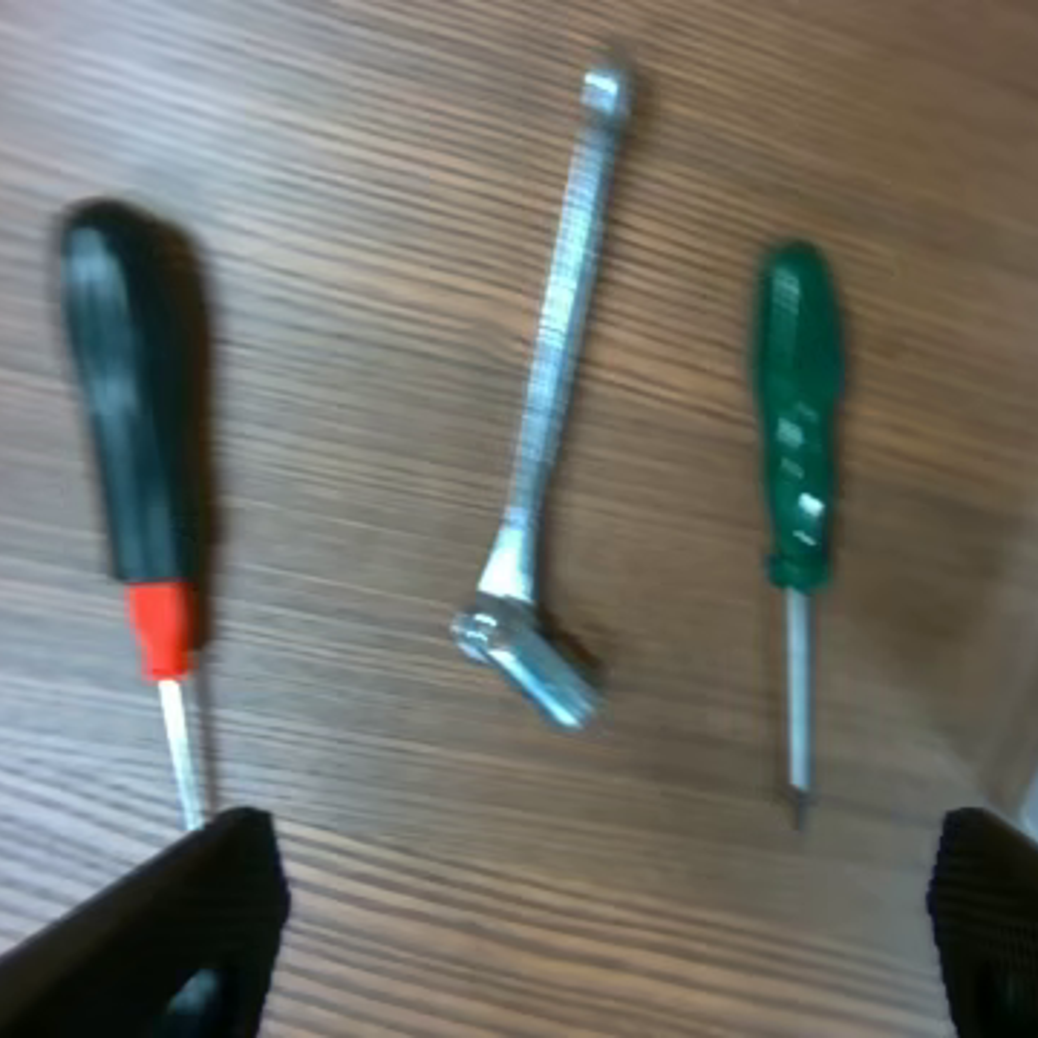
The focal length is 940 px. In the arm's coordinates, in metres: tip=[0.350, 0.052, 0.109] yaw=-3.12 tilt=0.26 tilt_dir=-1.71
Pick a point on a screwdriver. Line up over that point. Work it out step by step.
Screwdriver: pixel (797, 304)
Going straight down, the gripper lands at: (590, 558)
Error right in the image ≈ 0.042 m
Error up in the image ≈ 0.057 m
Image right, in the arm's axes = (cos(yaw), sin(yaw)) = (cos(-3.12), sin(-3.12)) = (-1.000, -0.022)
Image up, in the arm's axes = (-sin(yaw), cos(yaw)) = (0.022, -1.000)
Move = error right · image right + error up · image up = 0.042 · (-1.000, -0.022) + 0.057 · (0.022, -1.000) = (-0.041, -0.058) m
Goal = tip + move = (0.350, 0.052) + (-0.041, -0.058) = (0.309, -0.006) m
Length of the move = √((-0.041)² + (-0.058)²) = 0.071 m
Lined up before moving (within 0.02 m)? 0.071 ≥ 0.02, so no
